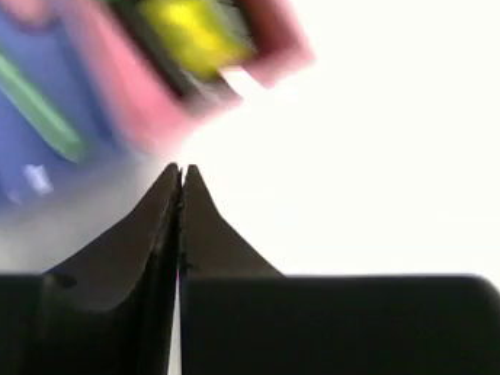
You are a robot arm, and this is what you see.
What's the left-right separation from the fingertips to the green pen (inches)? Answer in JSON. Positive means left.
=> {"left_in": 2.9}
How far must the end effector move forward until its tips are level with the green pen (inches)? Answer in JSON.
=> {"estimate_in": 3.3}
